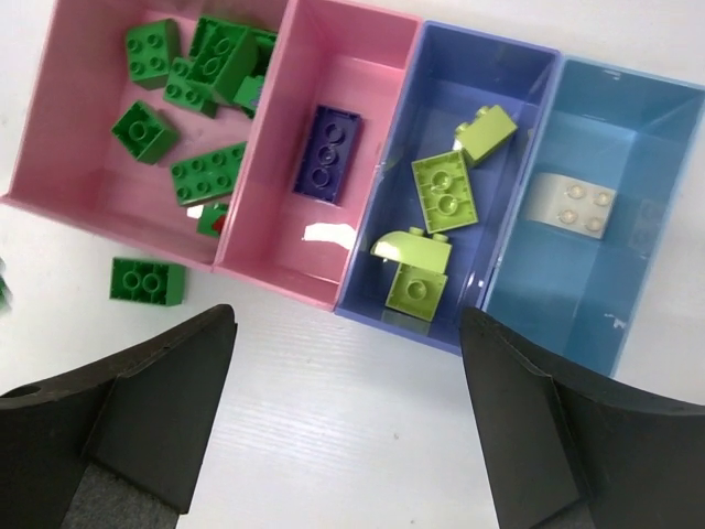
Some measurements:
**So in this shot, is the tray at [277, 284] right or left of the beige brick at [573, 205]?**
left

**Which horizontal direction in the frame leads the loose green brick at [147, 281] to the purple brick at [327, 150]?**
right

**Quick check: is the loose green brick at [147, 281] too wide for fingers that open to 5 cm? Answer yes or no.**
no

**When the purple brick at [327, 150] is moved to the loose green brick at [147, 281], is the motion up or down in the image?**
down

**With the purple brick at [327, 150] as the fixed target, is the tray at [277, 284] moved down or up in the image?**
up

